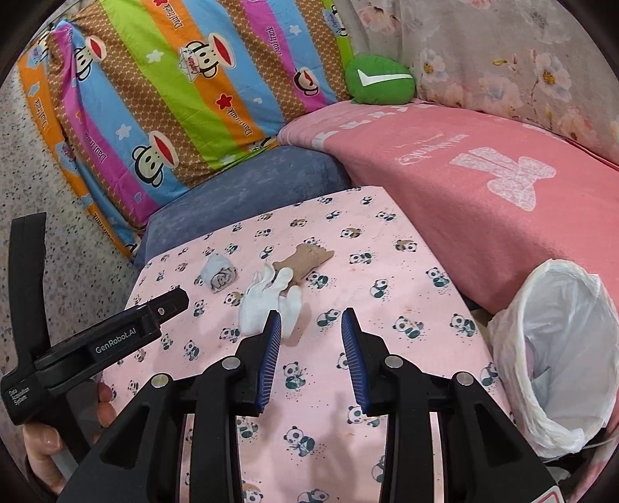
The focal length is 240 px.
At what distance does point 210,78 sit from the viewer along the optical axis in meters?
0.66

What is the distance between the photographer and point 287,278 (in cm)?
32.5

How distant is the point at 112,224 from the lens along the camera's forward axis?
28.91 inches

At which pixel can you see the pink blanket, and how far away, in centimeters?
[503,201], 30.1 centimeters

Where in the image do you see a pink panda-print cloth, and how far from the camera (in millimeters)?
[387, 309], 289 millimeters

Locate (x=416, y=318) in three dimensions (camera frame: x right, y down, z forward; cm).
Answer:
(12.8, 7.1, 26.7)

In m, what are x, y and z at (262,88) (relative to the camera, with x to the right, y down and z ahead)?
(-0.201, -0.712, 0.795)

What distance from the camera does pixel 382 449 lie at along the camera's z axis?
0.569ft

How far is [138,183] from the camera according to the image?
0.73 m

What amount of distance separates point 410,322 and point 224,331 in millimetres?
261

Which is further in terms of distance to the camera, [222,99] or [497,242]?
[222,99]

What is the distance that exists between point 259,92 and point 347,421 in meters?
1.08

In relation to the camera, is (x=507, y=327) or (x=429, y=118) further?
(x=429, y=118)

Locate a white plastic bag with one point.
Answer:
(557, 360)

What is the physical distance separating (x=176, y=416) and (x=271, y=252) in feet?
1.25

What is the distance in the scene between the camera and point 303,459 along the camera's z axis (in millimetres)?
185

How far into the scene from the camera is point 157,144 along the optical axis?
0.71 m

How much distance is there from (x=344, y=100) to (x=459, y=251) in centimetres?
101.5

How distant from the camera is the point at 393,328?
0.27 meters

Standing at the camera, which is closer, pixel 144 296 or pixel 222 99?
pixel 144 296
